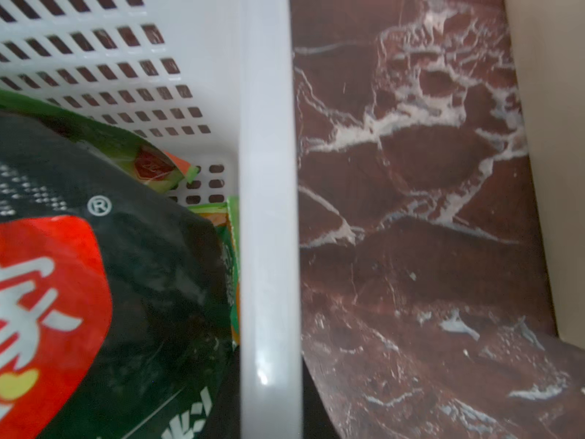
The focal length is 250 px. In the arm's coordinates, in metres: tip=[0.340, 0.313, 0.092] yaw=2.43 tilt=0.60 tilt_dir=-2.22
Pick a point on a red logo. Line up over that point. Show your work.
Red logo: pixel (17, 299)
Going straight down, the gripper lands at: (274, 309)
Offset right in the image ~ -0.071 m
Offset up in the image ~ 0.024 m
Image right, in the arm's axes = (cos(yaw), sin(yaw)) = (cos(2.43), sin(2.43)) = (-0.757, 0.653)
Image up, in the arm's axes = (-sin(yaw), cos(yaw)) = (-0.653, -0.757)
Move = offset right * image right + offset up * image up = -0.071 * (-0.757, 0.653) + 0.024 * (-0.653, -0.757) = (0.038, -0.065) m
Goal = tip + move = (0.340, 0.313) + (0.038, -0.065) = (0.378, 0.248) m
Length of the move = sqrt(0.038**2 + (-0.065)**2) = 0.075 m
Lined up before moving (within 0.02 m)? 0.075 >= 0.02, so no
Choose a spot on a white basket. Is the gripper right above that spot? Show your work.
White basket: pixel (144, 64)
Going straight down, the gripper lands at: (274, 309)
Offset right in the image ~ -0.058 m
Offset up in the image ~ 0.115 m
Image right, in the arm's axes = (cos(yaw), sin(yaw)) = (cos(2.43), sin(2.43)) = (-0.757, 0.653)
Image up, in the arm's axes = (-sin(yaw), cos(yaw)) = (-0.653, -0.757)
Move = offset right * image right + offset up * image up = -0.058 * (-0.757, 0.653) + 0.115 * (-0.653, -0.757) = (-0.031, -0.125) m
Goal = tip + move = (0.340, 0.313) + (-0.031, -0.125) = (0.309, 0.188) m
Length of the move = sqrt((-0.031)**2 + (-0.125)**2) = 0.129 m
Lined up (within 0.02 m)? 0.129 >= 0.02, so no
